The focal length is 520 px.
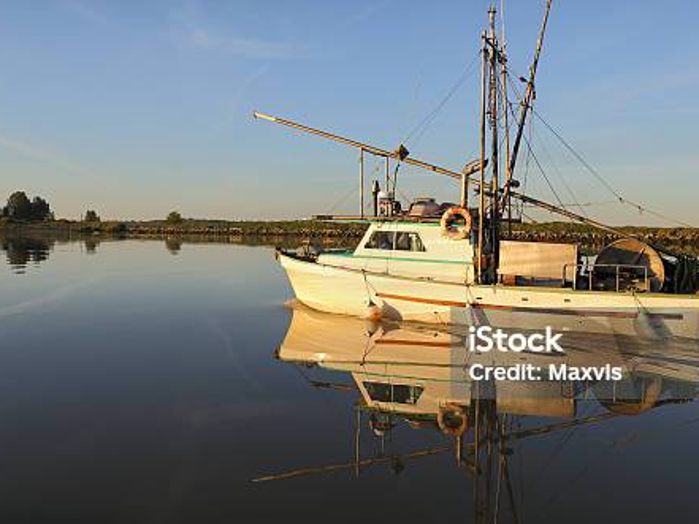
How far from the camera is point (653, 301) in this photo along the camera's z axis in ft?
49.8

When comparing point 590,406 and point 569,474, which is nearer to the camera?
point 569,474

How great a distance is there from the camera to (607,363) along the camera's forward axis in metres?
13.2

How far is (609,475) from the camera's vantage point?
730cm

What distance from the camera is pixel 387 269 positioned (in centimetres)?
1952

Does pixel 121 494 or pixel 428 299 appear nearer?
pixel 121 494

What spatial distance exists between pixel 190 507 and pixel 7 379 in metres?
7.99

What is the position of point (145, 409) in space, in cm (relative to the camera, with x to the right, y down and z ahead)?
(-391, 282, 1016)

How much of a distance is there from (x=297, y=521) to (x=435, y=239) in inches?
536

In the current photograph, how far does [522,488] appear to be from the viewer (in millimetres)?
7069

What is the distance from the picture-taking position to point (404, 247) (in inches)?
761

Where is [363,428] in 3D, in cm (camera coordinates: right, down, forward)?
(26, 293, 924)

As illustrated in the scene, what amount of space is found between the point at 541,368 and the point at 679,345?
5.13 metres

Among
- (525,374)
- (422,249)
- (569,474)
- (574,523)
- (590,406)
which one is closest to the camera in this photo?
(574,523)

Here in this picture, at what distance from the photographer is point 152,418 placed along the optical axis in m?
9.64

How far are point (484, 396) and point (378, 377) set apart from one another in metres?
2.71

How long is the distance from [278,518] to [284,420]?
130 inches

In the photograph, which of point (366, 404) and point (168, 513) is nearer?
point (168, 513)

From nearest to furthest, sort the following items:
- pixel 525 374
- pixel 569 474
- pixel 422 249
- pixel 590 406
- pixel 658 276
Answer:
pixel 569 474 → pixel 590 406 → pixel 525 374 → pixel 658 276 → pixel 422 249

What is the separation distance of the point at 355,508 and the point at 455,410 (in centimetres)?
387

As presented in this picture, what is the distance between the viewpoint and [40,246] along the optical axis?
68624 mm

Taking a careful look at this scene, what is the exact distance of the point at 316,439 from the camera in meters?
8.72

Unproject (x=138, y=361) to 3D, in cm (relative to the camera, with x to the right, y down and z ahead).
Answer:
(-543, 257, 1365)
